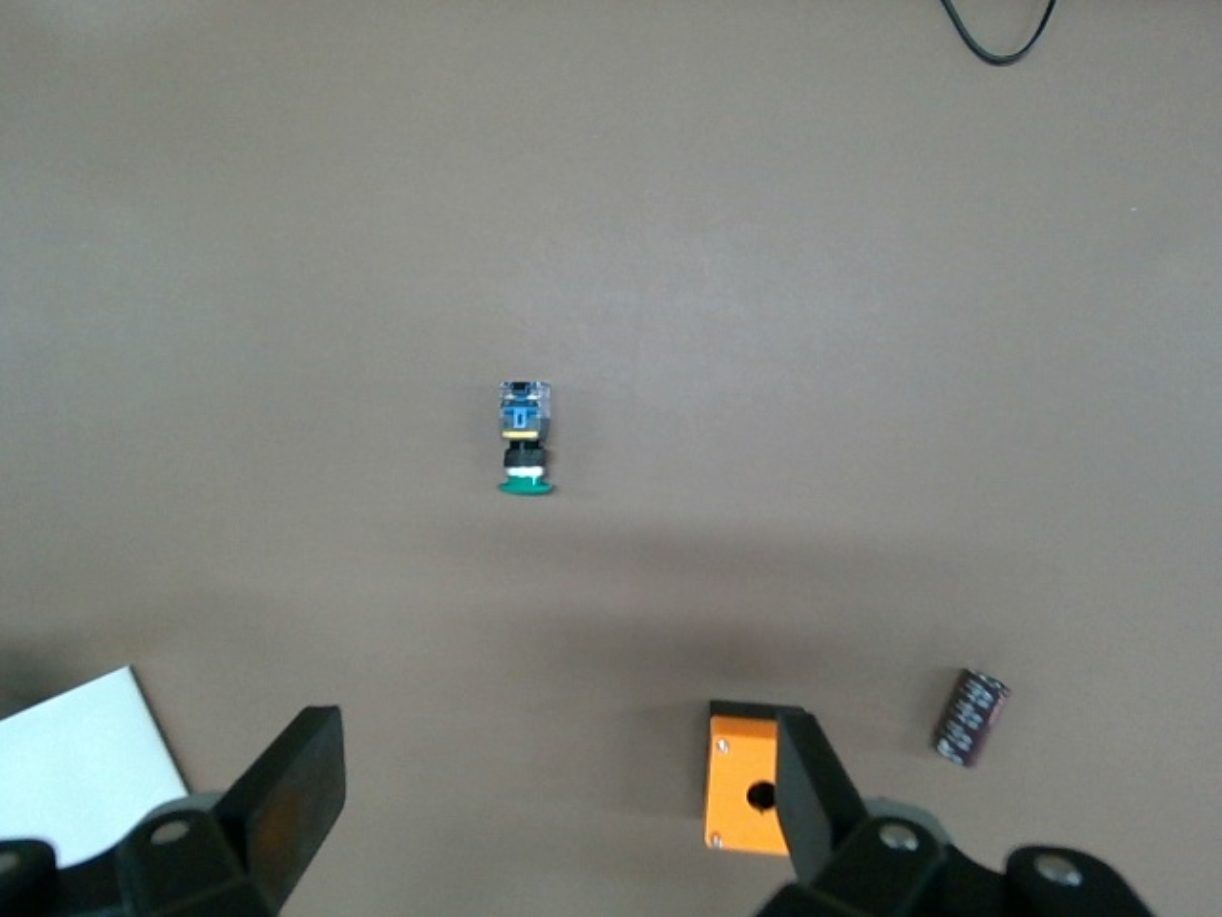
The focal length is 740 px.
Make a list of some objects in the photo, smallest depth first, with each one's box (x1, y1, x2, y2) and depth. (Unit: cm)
- black cylindrical capacitor: [934, 669, 1010, 766]; 51.0 cm
- white card: [0, 667, 187, 867]; 51.1 cm

